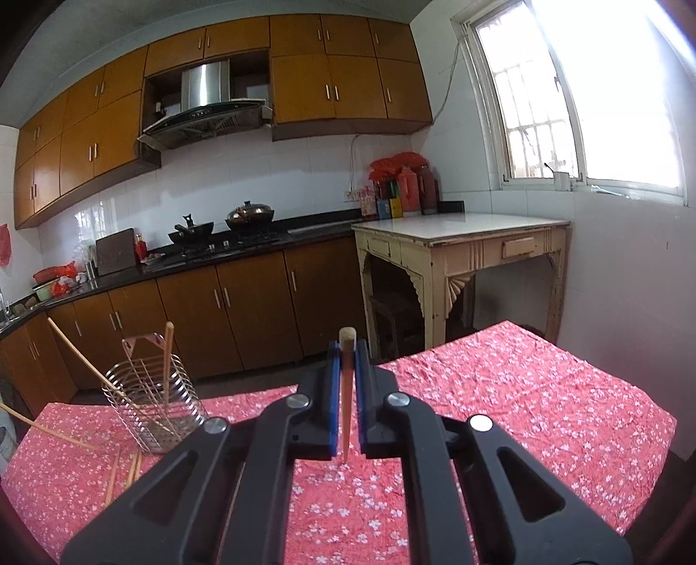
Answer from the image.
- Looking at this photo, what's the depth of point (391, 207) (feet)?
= 5.9
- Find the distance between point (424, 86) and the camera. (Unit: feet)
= 4.9
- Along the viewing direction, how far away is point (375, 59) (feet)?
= 4.4
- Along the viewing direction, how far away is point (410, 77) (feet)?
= 4.8
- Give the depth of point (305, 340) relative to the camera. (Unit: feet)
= 4.9
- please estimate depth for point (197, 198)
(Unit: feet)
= 5.3
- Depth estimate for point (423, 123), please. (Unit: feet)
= 5.3
